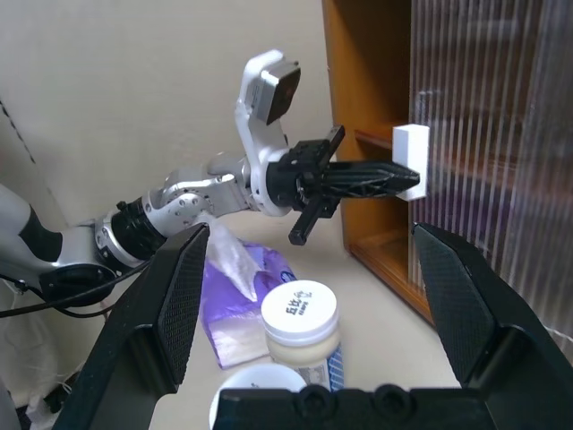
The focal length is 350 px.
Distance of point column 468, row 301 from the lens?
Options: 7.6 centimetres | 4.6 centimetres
7.6 centimetres

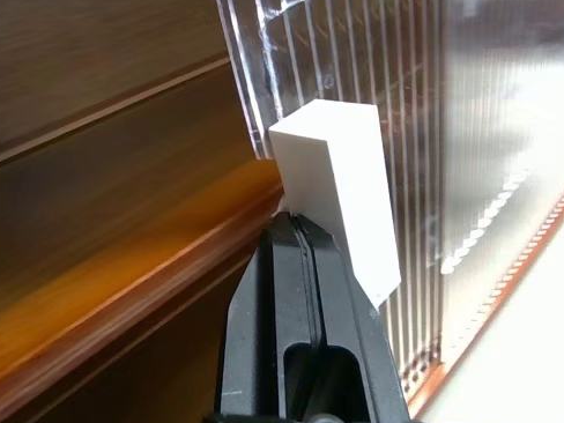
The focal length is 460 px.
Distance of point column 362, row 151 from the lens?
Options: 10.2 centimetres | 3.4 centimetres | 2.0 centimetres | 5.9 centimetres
10.2 centimetres

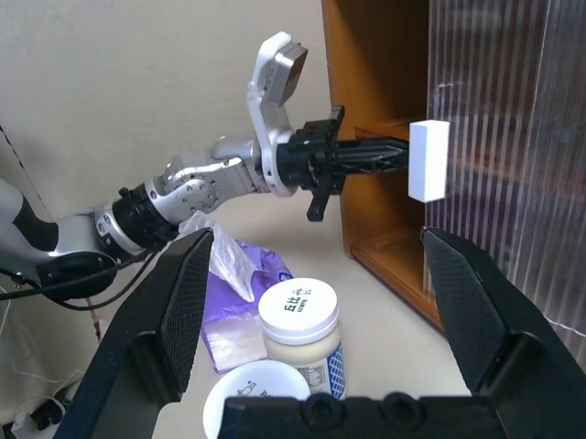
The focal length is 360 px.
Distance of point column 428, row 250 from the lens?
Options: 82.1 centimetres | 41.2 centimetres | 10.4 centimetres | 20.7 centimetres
10.4 centimetres

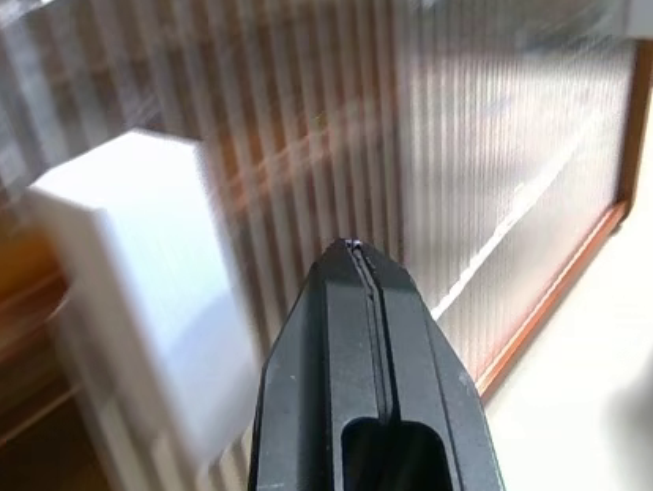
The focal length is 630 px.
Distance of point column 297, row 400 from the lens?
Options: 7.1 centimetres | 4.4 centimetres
7.1 centimetres

